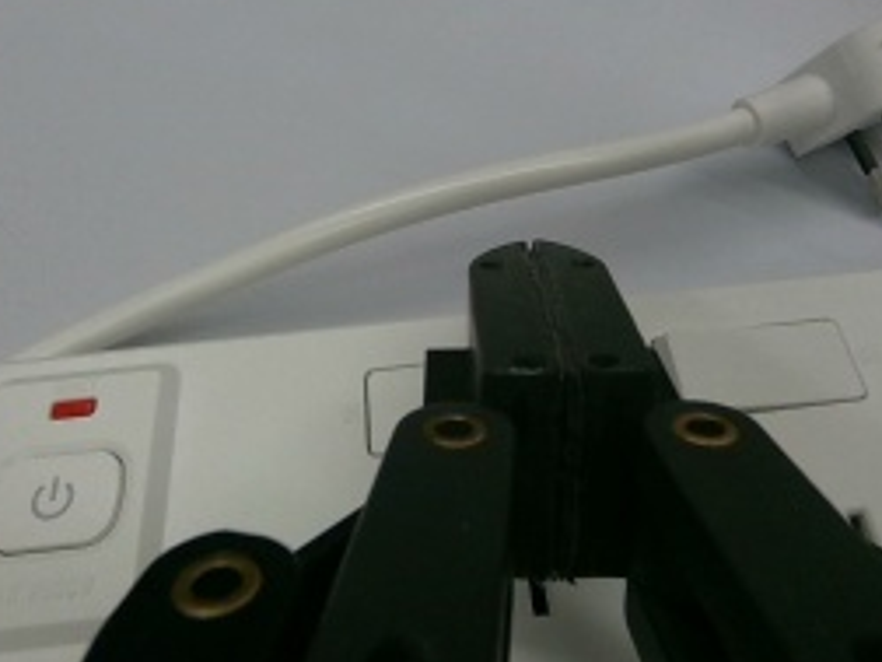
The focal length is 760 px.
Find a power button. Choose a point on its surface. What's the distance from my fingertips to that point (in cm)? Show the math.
Where the fingertips would meet: pixel (524, 303), depth ≈ 11.2 cm
Power button: pixel (54, 495), depth ≈ 10.5 cm
Ahead = object depth - fingertip depth = 10.5 - 11.2 = -0.7 cm
Right of the fingertips ≈ -6.6 cm
Down from the fingertips ≈ 2.6 cm
Total distance = sqrt(ahead^2 + right^2 + down^2) = sqrt((-0.7)^2 + (-6.6)^2 + 2.6^2) = 7.1 cm
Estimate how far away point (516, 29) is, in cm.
20.3
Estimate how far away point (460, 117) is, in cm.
18.5
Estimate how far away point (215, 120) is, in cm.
18.7
